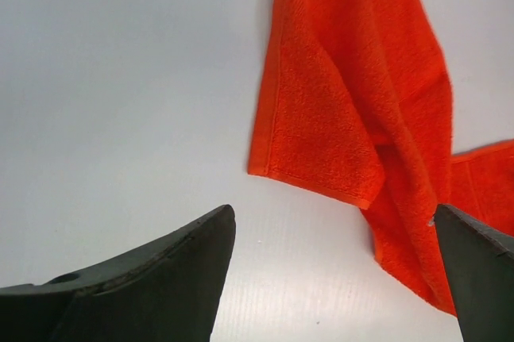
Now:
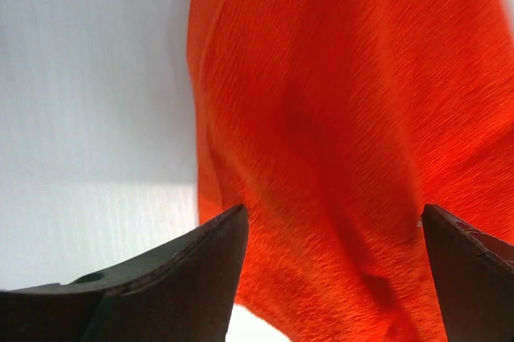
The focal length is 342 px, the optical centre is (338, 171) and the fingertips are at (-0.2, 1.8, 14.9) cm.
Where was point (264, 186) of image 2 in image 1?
[311, 70]
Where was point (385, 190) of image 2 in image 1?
[384, 93]
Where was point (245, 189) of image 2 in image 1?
[298, 75]
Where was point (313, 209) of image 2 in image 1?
[344, 93]
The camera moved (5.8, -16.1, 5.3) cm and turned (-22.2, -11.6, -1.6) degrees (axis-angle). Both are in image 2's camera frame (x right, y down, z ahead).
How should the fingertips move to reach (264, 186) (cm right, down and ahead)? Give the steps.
Same point in image 1: (311, 70)
Lens distortion: small
Corrected for the turn = (311, 70) rotated by (22.2, 11.6, 1.6) degrees = (389, -104)
Shift in y = -104 − 186 = -290 px
Pixels from centre = -104 − 171 = -275 px
Depth = (focal length × move down − pixels from centre × move ahead) / shift = (342 × (-16.1) − (-275) × 5.3) / (-290) = (-5506.2 − (-1457.5)) / (-290) = -4048.7 / (-290) = 14.0 cm
Right of the camera = (x − centre x) × depth / focal length = (264 − 338) × 14.0 / 342 = -3.0 cm
Down from the camera = (y − centre y) × depth / focal length = (186 − 171) × 14.0 / 342 = 0.6 cm
Offset = (right, down, depth) − fingertips = (-3.0, 0.6, 14.0) − (-0.2, 1.8, 14.9) = (-2.8, -1.2, -0.9) cm
Between the fingers? maybe
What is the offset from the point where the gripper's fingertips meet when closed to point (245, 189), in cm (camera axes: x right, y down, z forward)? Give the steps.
Same point in image 1: (298, 75)
Lens distortion: small
Corrected for the turn = (298, 75) rotated by (22.2, 11.6, 1.6) degrees = (373, -95)
Shift in y = -95 − 189 = -284 px
Pixels from centre = -95 − 171 = -266 px
Depth = (focal length × move down − pixels from centre × move ahead) / shift = (342 × (-16.1) − (-266) × 5.3) / (-284) = (-5506.2 − (-1409.8)) / (-284) = -4096.4 / (-284) = 14.4 cm
Right of the camera = (x − centre x) × depth / focal length = (245 − 338) × 14.4 / 342 = -3.9 cm
Down from the camera = (y − centre y) × depth / focal length = (189 − 171) × 14.4 / 342 = 0.8 cm
Offset = (right, down, depth) − fingertips = (-3.9, 0.8, 14.4) − (-0.2, 1.8, 14.9) = (-3.7, -1.0, -0.5) cm
Between the fingers? maybe
